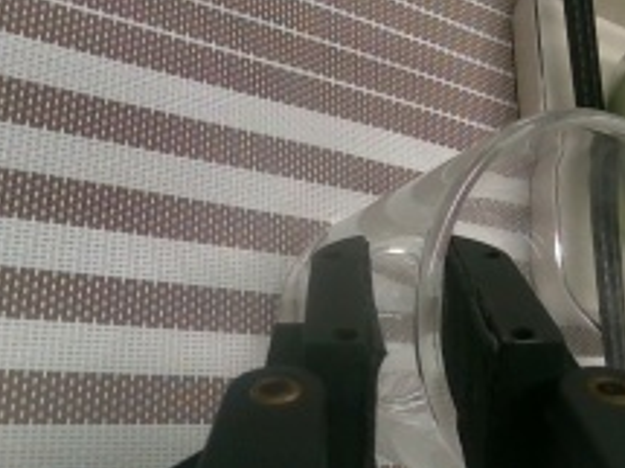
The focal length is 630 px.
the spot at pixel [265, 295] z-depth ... 17 cm
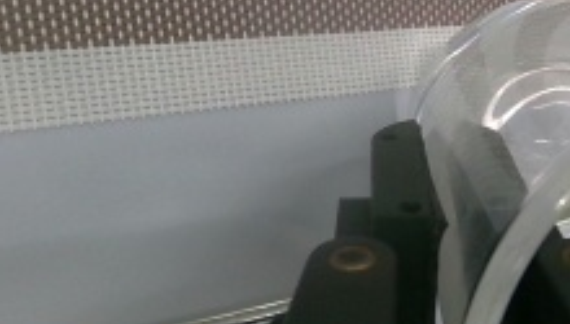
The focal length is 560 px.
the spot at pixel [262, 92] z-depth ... 13 cm
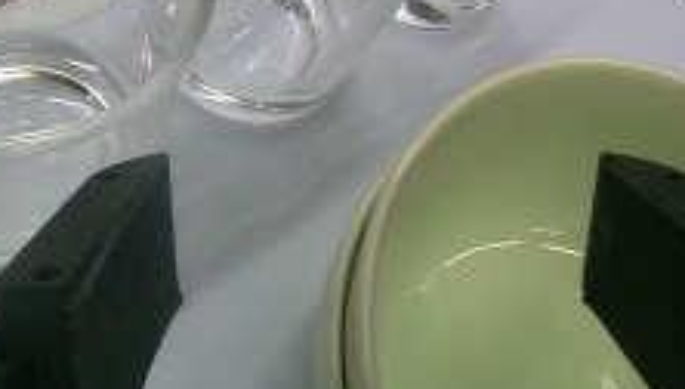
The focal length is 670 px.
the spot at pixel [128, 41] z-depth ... 19 cm
